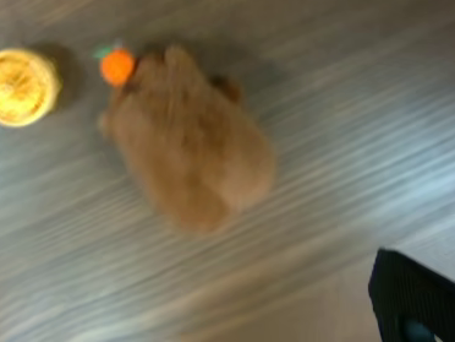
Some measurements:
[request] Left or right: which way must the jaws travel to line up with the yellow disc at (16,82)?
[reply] Left.
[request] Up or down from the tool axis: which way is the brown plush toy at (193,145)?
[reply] Down.
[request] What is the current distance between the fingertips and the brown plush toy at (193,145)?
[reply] 11.9 centimetres.
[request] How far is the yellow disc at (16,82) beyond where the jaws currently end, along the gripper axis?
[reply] 17.8 centimetres.
